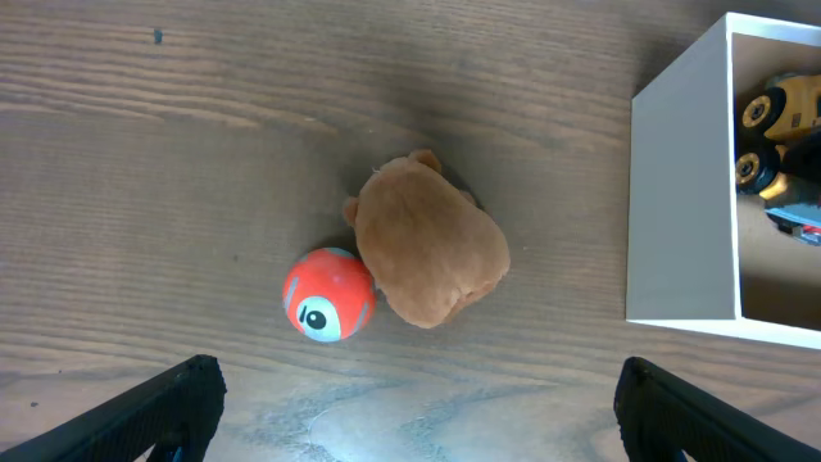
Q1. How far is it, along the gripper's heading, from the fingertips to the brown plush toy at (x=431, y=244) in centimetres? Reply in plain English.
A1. Around 12.9 centimetres to go.

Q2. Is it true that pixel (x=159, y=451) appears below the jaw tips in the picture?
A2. Yes.

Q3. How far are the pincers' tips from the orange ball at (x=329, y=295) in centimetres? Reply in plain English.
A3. Roughly 15.7 centimetres.

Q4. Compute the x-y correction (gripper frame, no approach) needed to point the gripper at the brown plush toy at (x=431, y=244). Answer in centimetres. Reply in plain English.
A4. Move the gripper 1.0 centimetres to the right and 3.3 centimetres down.

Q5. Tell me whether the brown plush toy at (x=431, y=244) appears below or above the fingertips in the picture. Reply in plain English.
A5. In the picture, the brown plush toy at (x=431, y=244) is above the fingertips.

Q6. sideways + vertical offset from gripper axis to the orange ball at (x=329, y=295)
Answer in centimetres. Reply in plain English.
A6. The in-plane displacement from the gripper axis to the orange ball at (x=329, y=295) amounts to 4.9 centimetres to the left and 6.9 centimetres down.

